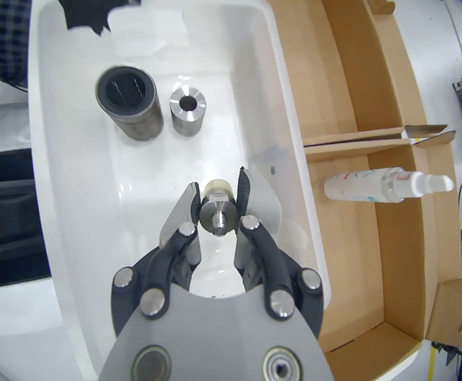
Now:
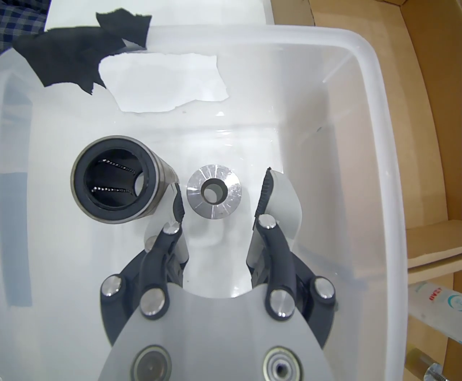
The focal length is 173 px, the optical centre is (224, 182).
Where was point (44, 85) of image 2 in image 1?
[68, 27]
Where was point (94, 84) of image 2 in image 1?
[104, 27]
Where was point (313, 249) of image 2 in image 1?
[257, 149]
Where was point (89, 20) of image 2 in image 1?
out of view
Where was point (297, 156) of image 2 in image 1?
[242, 91]
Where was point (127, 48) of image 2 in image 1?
[128, 3]
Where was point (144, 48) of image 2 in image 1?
[139, 4]
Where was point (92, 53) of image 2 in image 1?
[106, 4]
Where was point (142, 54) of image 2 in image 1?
[137, 8]
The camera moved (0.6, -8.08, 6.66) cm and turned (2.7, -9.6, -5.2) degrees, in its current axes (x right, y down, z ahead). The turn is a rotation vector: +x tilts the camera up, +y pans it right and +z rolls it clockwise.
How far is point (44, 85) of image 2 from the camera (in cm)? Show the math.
In image 1: (68, 27)
Lens distortion: too large to triangulate
Estimated depth ≈ 9.1 cm
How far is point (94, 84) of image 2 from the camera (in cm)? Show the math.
In image 1: (104, 27)
Lens distortion: too large to triangulate
Estimated depth ≈ 9.6 cm
